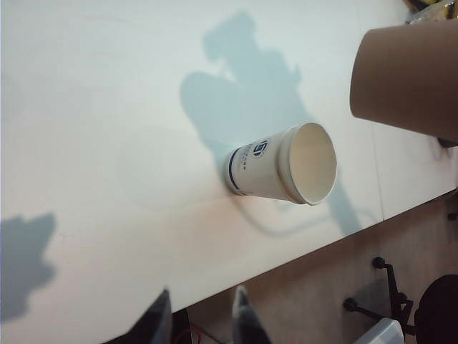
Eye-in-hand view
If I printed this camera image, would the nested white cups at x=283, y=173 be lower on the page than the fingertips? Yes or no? no
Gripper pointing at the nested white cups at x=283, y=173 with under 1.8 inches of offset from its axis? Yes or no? no
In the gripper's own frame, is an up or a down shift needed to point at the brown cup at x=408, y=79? up
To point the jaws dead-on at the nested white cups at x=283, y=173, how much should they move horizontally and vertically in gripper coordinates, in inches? right: 1.9 inches, down: 2.2 inches
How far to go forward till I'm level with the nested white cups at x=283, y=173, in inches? about 7.1 inches
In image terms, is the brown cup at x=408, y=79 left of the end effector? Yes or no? no
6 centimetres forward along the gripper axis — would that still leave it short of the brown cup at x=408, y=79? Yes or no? yes
